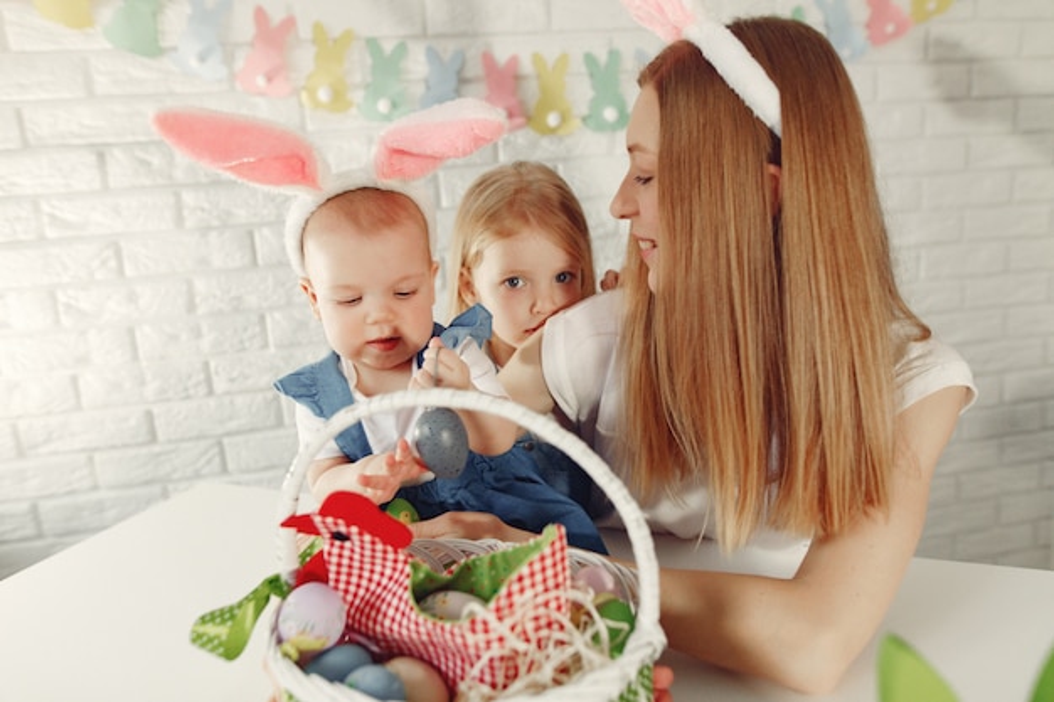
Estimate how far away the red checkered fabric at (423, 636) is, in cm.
70.7
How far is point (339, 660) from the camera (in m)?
0.706
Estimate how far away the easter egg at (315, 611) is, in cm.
70.4
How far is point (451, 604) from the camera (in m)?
0.759
